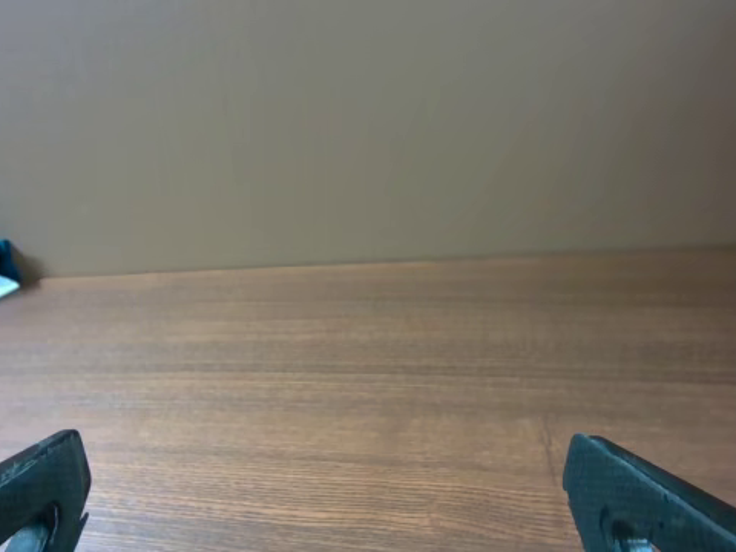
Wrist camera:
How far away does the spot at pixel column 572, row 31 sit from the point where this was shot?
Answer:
Around 496 millimeters
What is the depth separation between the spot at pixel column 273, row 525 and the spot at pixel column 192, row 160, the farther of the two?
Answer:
Around 291 millimeters
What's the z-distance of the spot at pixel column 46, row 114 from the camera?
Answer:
Around 577 millimeters
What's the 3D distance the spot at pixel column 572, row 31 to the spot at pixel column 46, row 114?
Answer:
Around 598 millimeters
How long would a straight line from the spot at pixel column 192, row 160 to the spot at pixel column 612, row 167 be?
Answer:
Around 482 millimeters
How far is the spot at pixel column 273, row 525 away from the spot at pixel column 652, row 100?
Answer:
Around 530 millimeters
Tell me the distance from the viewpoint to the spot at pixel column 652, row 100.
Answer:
Around 522 millimeters
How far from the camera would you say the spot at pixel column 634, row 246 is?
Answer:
Around 599 millimeters
